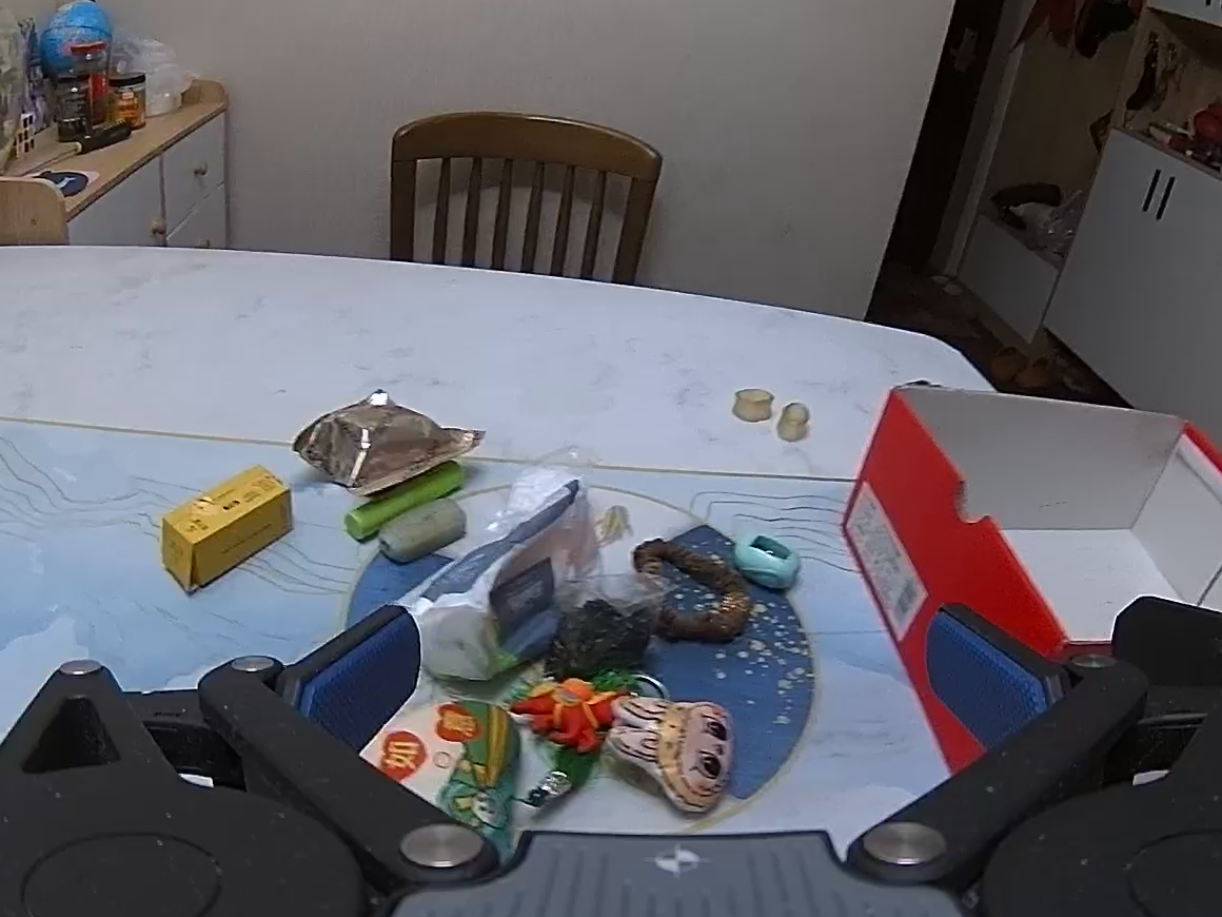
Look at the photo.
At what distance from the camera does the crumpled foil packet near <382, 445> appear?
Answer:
About 43.2 cm.
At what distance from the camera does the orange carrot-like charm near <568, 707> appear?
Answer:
About 33.3 cm.
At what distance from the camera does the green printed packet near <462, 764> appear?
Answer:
About 27.4 cm.
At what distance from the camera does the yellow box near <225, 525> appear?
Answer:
About 36.1 cm.
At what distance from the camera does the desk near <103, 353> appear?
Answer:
About 51.1 cm.
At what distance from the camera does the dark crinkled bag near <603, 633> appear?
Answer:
About 36.0 cm.
